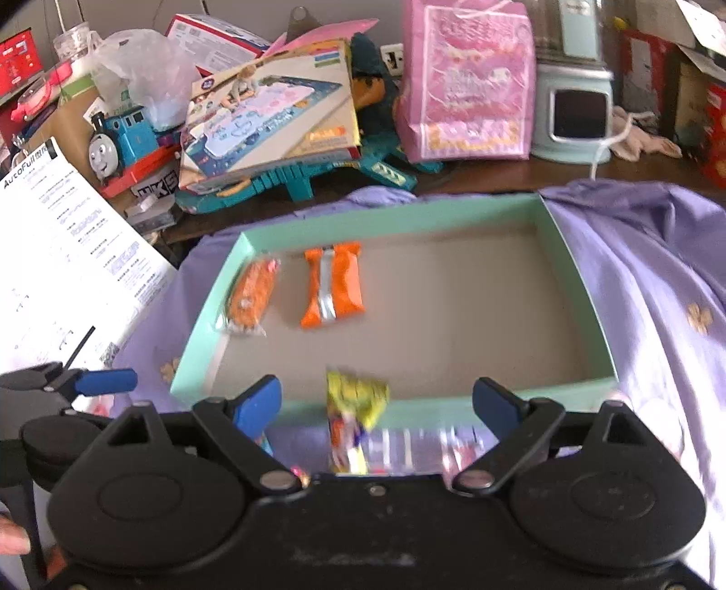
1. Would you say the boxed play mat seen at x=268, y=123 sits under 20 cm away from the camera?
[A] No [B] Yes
A
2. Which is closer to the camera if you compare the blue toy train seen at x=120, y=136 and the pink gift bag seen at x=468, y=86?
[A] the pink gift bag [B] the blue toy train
A
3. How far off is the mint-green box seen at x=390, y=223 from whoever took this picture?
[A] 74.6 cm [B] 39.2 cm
B
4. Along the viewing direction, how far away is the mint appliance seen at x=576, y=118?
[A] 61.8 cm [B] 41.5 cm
B
